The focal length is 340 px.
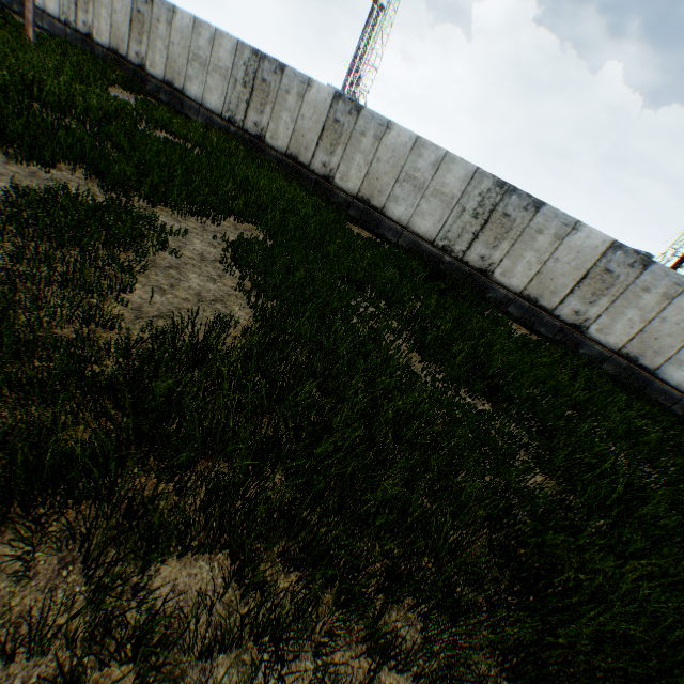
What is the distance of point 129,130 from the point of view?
32.1ft

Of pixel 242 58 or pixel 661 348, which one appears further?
pixel 242 58

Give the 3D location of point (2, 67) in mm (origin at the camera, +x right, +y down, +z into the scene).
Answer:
(-8348, -6744, 8414)

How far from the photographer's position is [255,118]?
1455 cm

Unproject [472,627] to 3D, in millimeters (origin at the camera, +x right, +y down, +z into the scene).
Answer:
(1071, 2338, 2797)

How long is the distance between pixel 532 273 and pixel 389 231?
5455 mm

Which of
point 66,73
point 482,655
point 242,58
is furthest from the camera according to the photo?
point 242,58

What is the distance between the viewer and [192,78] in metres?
15.2

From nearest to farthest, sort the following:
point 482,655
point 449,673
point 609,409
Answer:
point 449,673, point 482,655, point 609,409

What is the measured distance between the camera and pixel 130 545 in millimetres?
2465

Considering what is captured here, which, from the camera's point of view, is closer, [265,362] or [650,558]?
[265,362]

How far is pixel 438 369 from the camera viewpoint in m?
6.90

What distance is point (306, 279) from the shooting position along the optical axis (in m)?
7.16

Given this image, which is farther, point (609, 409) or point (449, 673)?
point (609, 409)

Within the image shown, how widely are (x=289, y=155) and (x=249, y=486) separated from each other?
1475cm

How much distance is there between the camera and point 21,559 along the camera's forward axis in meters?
2.06

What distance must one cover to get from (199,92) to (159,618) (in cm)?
1920

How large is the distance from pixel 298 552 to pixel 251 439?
40.7 inches

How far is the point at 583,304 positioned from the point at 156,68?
67.9 feet

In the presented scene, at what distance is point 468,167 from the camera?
38.9 feet

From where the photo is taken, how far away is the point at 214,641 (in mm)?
2086

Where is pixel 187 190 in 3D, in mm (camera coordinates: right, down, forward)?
(-3722, -3645, 8242)

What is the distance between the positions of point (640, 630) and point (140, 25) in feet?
79.3
